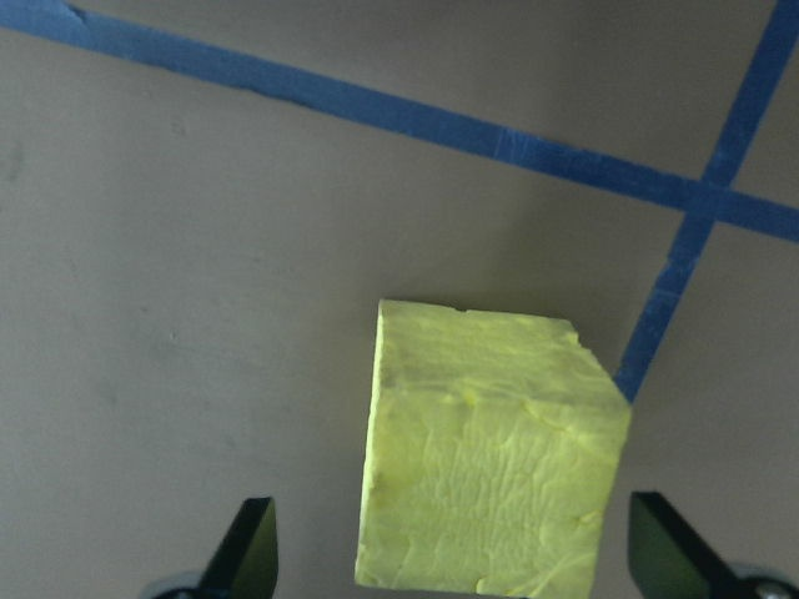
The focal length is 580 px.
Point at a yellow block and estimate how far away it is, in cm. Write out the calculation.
Position in the image: (497, 418)
Opposite edges: (368, 442), (615, 465)
Apparent size = √((615 − 368)² + (465 − 442)²) = 248 px
Real size ≈ 5.8 cm
Distance = focal length × real size / apparent size = 580 × 5.8 / 248 = 13.6 cm
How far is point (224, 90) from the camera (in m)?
0.165
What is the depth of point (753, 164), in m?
0.170
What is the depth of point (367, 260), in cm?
18.1
